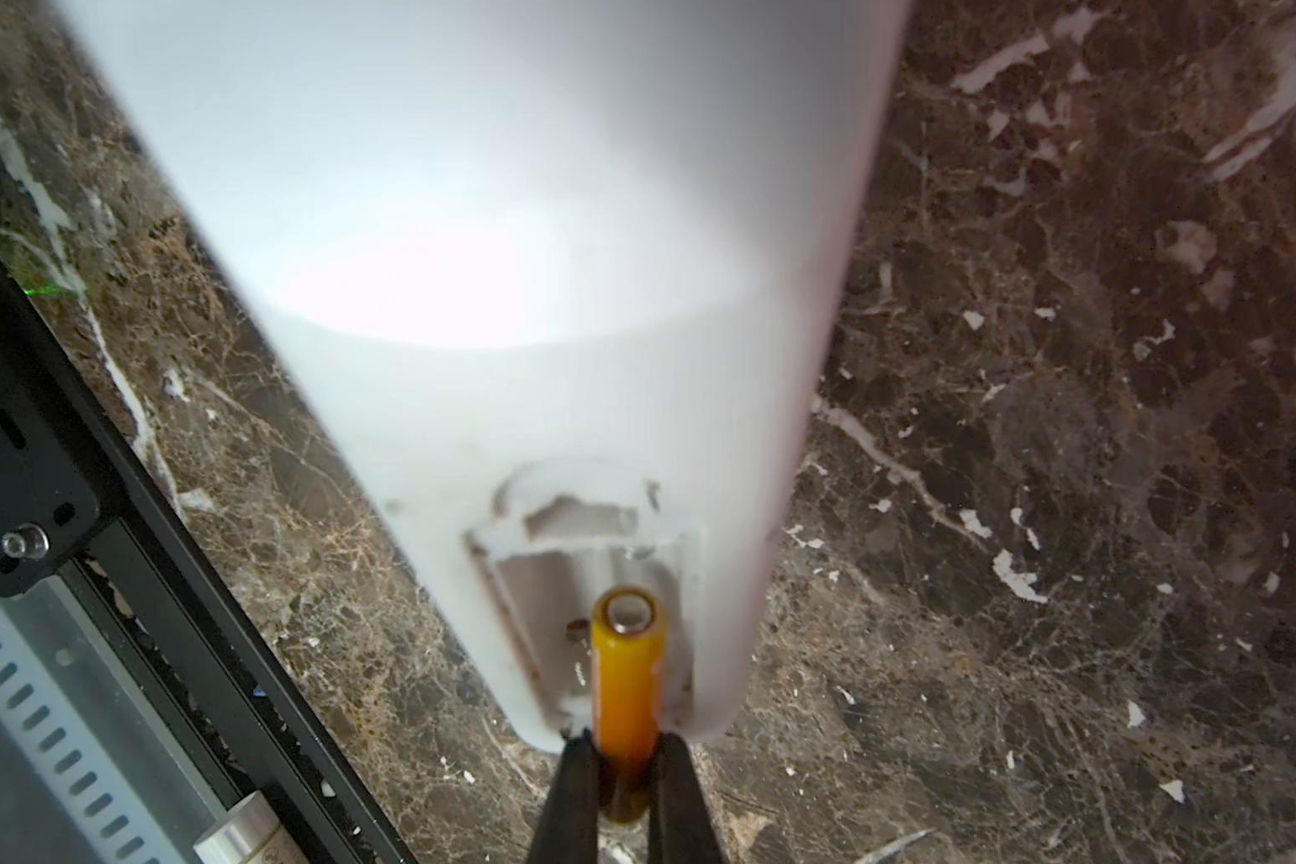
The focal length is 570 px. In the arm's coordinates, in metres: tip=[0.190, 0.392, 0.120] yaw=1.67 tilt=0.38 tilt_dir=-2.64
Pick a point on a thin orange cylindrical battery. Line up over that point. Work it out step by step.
Thin orange cylindrical battery: pixel (626, 621)
Going straight down, the gripper lands at: (658, 561)
Gap right in the image ≈ 0.005 m (measured in the arm's xy plane; from this camera angle, the point appears left of the landing spot)
Gap up in the image ≈ 0.031 m (measured in the arm's xy plane; from this camera angle, the point appears below the landing spot)
Image right, in the arm's axes = (cos(yaw), sin(yaw)) = (cos(1.67), sin(1.67)) = (-0.099, 0.995)
Image up, in the arm's axes = (-sin(yaw), cos(yaw)) = (-0.995, -0.099)
Move = gap right · image right + gap up · image up = 0.005 · (-0.099, 0.995) + 0.031 · (-0.995, -0.099) = (-0.031, 0.002) m
New position = tip + move = (0.190, 0.392) + (-0.031, 0.002) = (0.159, 0.394) m
Length of the move = √((-0.031)² + 0.002²) = 0.031 m
Lined up to begin with (within 0.02 m)? 0.031 ≥ 0.02, so no
